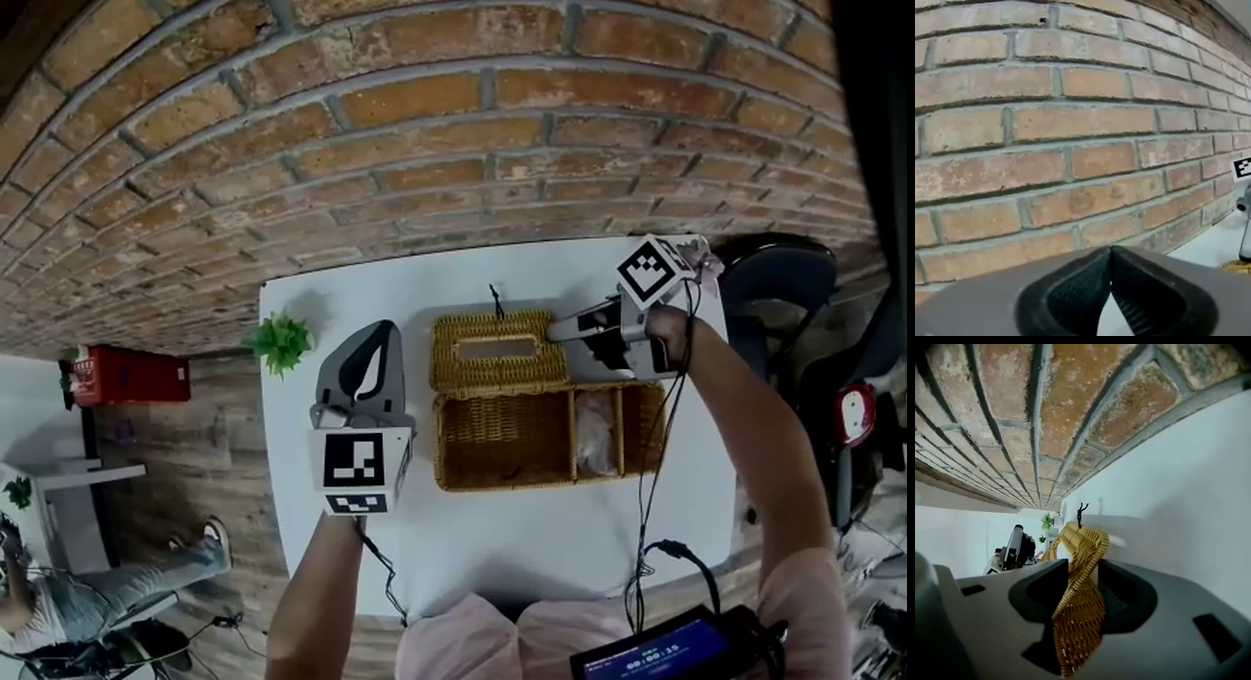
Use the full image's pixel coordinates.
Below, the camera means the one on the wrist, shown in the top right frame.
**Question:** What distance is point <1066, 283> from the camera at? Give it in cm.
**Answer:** 6.3 cm

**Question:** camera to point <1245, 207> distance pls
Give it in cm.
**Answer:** 22.1 cm

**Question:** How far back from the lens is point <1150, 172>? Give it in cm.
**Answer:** 27.8 cm

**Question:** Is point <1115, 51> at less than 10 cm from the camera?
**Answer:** no

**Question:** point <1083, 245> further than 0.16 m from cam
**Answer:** yes

